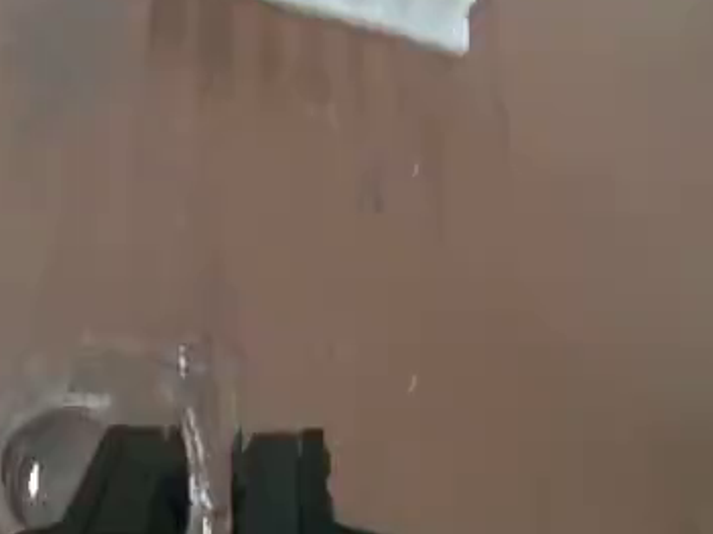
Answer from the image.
Q: Estimate how far from the lens the surface at 498,269 is.
A. 47 cm
B. 100 cm
A: A
Q: What's the distance from my viewpoint to the surface at 616,128?
A. 55 cm
B. 93 cm
C. 156 cm
A: A
Q: Give me the direct distance from the surface at 616,128 to the surface at 285,161.
A. 12 cm
B. 25 cm
C. 53 cm
D. 113 cm
A: B
Q: distance camera the surface at 667,1
A. 63 cm
B. 108 cm
C. 186 cm
D. 37 cm
A: A
Q: Estimate how far from the lens the surface at 579,78 is.
A. 13 cm
B. 56 cm
C. 27 cm
D. 7 cm
A: B
Q: What is the depth value of the surface at 285,161?
A. 43 cm
B. 24 cm
C. 76 cm
A: A
